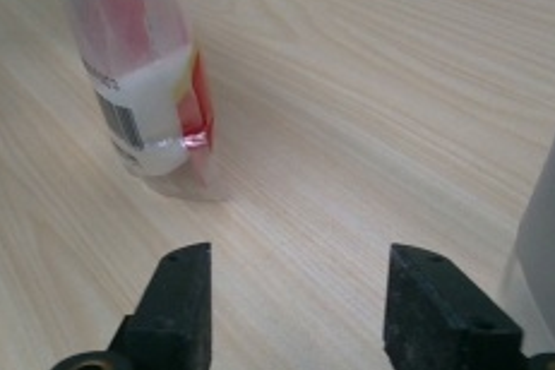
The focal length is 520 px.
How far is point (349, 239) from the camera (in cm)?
20.6
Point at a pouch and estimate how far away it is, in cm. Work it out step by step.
Position in the image: (138, 70)
Edges: (98, 95), (199, 58)
Size in the image = sqrt((199 - 98)^2 + (95 - 58)^2) = 108 px
True size ≈ 3.9 cm
Distance = focal length * true size / size in the image = 520 * 3.9 / 108 = 18.8 cm
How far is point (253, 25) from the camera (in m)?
0.309
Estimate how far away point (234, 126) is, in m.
0.257
